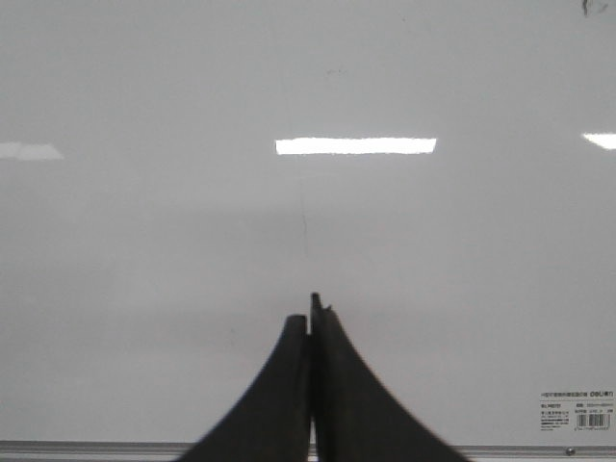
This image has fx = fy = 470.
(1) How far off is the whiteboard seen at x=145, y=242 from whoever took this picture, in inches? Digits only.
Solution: 12.4
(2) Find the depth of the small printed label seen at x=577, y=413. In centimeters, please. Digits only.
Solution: 33.0
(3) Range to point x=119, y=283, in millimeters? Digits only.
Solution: 320
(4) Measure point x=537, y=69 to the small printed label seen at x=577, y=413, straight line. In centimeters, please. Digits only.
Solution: 23.3
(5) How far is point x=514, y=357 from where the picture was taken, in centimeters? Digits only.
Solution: 32.3
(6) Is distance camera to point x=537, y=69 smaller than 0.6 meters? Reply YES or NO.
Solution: YES
